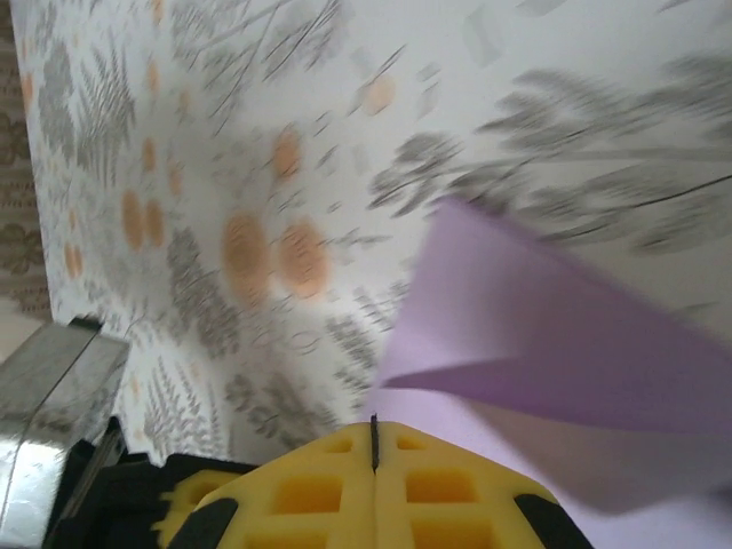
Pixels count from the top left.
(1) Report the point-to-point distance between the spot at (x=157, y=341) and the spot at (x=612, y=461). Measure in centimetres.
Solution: My estimate is 27.1 cm.
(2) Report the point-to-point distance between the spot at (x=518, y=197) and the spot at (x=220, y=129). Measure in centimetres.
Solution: My estimate is 14.3 cm.
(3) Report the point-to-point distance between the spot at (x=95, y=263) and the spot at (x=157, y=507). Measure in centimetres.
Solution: My estimate is 29.7 cm.
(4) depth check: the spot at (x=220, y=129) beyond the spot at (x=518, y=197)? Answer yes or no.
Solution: Yes
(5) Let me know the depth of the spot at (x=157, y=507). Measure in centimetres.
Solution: Around 14.7 cm.
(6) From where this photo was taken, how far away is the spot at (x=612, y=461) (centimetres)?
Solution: The camera is 9.3 cm from the spot at (x=612, y=461).
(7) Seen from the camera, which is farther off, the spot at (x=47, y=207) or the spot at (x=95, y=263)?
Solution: I think the spot at (x=47, y=207).
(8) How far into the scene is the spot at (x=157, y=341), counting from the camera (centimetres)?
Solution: Somewhere near 28.8 cm.
